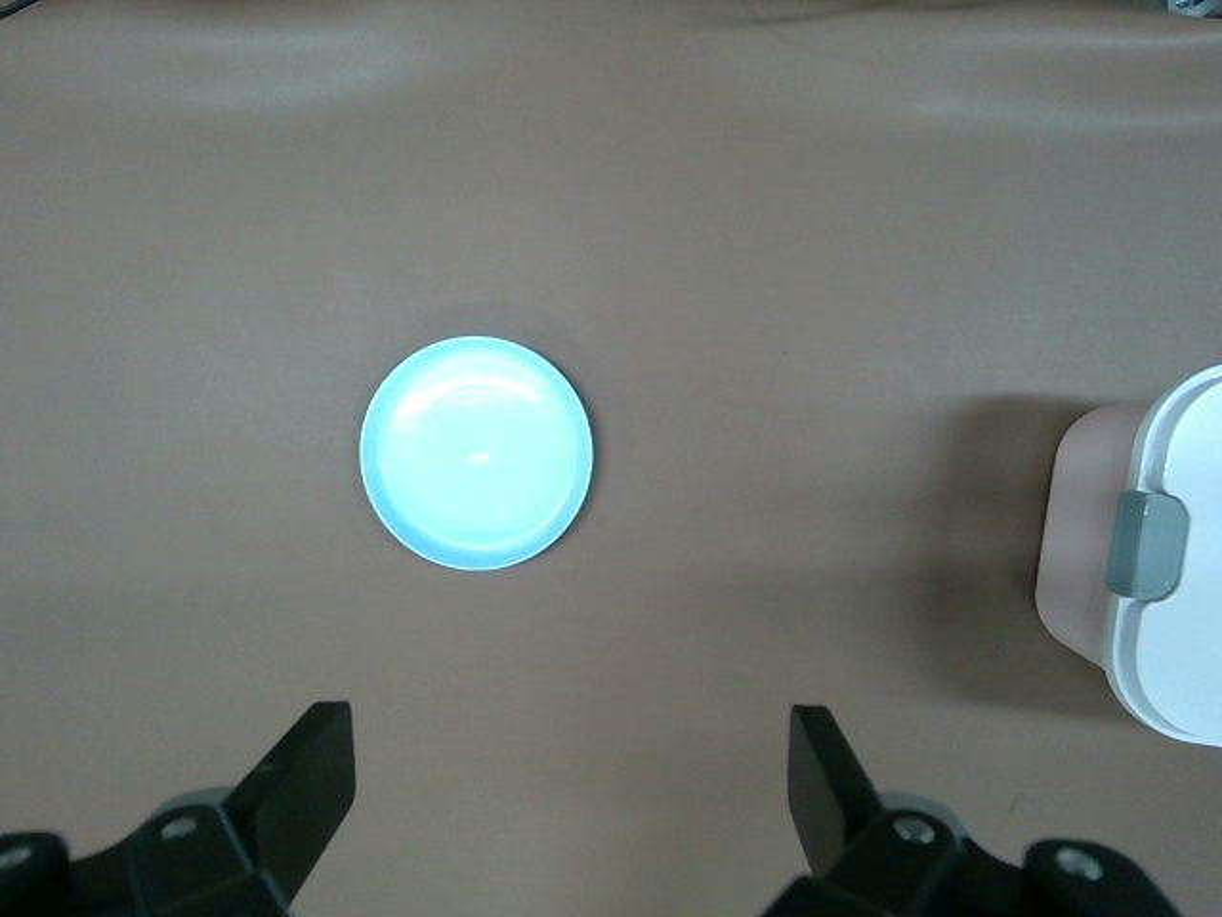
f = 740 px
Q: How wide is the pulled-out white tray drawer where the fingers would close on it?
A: pulled-out white tray drawer not visible
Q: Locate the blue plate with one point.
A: [476, 451]
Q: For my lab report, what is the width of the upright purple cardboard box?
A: can't see any upright purple cardboard box
